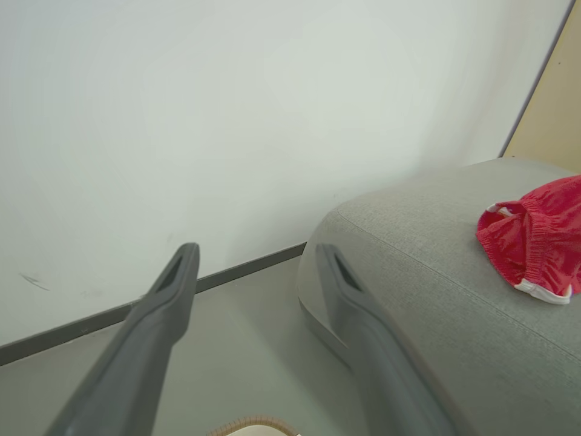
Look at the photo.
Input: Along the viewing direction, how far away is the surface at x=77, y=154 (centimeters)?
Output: About 47.3 centimeters from the camera.
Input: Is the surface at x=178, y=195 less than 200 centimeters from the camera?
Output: yes
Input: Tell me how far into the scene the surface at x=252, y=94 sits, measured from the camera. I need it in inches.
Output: About 25.0 inches from the camera.
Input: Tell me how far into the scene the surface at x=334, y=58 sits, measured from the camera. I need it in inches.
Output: The depth is 28.6 inches.
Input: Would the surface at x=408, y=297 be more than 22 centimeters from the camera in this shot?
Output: yes
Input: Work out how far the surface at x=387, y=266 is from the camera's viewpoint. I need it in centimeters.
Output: Its depth is about 49.3 centimeters.
